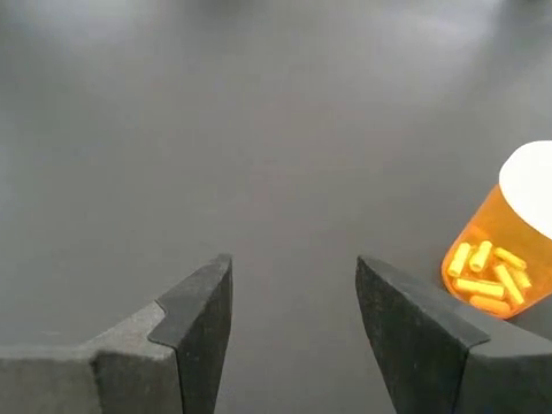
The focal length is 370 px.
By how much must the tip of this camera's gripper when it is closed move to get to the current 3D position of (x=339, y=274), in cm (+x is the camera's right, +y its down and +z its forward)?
(2.5, 1.1, 6.6)

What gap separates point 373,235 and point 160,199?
0.372 feet

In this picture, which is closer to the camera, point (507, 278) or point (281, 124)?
point (507, 278)

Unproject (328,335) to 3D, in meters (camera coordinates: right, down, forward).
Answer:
(0.022, 0.054, 0.157)

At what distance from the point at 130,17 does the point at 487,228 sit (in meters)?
0.331

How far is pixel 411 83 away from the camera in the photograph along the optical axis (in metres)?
0.282

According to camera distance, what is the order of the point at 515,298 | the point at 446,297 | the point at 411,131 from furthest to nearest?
the point at 411,131, the point at 515,298, the point at 446,297

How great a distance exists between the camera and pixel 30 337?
0.482 feet

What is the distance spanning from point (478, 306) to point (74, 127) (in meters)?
0.245

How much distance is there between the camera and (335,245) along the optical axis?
0.186 meters

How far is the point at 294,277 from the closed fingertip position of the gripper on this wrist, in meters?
0.065

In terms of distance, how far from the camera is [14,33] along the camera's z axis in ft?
0.981

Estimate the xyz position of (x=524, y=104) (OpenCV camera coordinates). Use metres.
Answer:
(0.177, -0.073, 0.273)

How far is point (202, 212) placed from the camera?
0.638 feet

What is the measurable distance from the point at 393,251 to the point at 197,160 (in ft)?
0.394

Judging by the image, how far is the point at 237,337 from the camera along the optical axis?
0.504ft

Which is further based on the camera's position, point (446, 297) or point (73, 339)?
point (73, 339)

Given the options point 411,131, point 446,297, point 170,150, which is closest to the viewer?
point 446,297

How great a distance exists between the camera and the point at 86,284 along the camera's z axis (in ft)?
0.537

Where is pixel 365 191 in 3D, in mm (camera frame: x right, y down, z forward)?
(49, -9, 211)

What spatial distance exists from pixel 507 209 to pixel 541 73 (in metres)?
0.240

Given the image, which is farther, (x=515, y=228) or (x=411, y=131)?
(x=411, y=131)

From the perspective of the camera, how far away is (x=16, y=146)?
21.7 centimetres

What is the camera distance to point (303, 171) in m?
0.217

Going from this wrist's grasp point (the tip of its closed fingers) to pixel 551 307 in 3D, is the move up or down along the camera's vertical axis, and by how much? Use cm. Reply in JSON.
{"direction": "down", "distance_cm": 2.5}

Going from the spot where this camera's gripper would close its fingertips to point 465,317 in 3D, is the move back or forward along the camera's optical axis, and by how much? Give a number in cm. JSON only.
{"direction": "back", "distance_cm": 4.1}

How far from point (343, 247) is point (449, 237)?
0.183 feet
